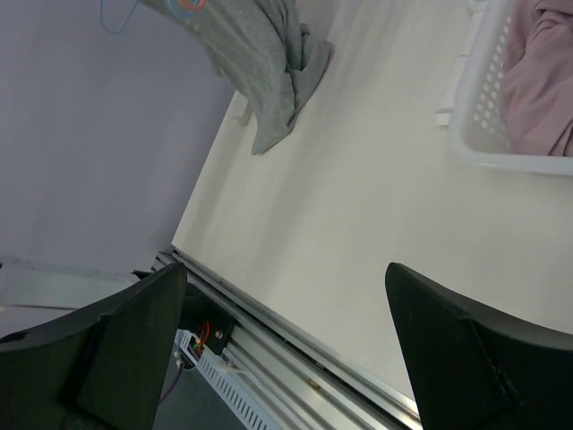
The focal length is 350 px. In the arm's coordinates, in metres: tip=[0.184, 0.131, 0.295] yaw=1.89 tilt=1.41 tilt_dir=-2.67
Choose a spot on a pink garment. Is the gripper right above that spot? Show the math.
Pink garment: at (535, 102)
Going straight down, the gripper lands at: (494, 338)
Gap right in the picture ≈ 0.102 m
Gap up in the picture ≈ 0.153 m
Picture right, in the arm's axes = (cos(yaw), sin(yaw)) = (cos(1.89), sin(1.89)) = (-0.314, 0.949)
Picture up, in the arm's axes = (-sin(yaw), cos(yaw)) = (-0.949, -0.314)
Move = gap right · picture right + gap up · picture up = 0.102 · (-0.314, 0.949) + 0.153 · (-0.949, -0.314) = (-0.177, 0.049) m
Target = tip + move = (0.184, 0.131) + (-0.177, 0.049) = (0.007, 0.180) m
Length of the move = √((-0.177)² + 0.049²) = 0.184 m
Lined up (within 0.02 m)? 0.184 ≥ 0.02, so no
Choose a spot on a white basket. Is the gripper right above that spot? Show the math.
White basket: at (478, 136)
Going straight down, the gripper lands at: (494, 338)
Gap right in the picture ≈ 0.054 m, ignoring height (the point only appears left of the landing spot because of the viewpoint)
Gap up in the picture ≈ 0.159 m
Picture right, in the arm's axes = (cos(yaw), sin(yaw)) = (cos(1.89), sin(1.89)) = (-0.314, 0.949)
Picture up, in the arm's axes = (-sin(yaw), cos(yaw)) = (-0.949, -0.314)
Move = gap right · picture right + gap up · picture up = 0.054 · (-0.314, 0.949) + 0.159 · (-0.949, -0.314) = (-0.168, 0.001) m
Target = tip + move = (0.184, 0.131) + (-0.168, 0.001) = (0.016, 0.132) m
Length of the move = √((-0.168)² + 0.001²) = 0.168 m
Lined up (within 0.02 m)? 0.168 ≥ 0.02, so no
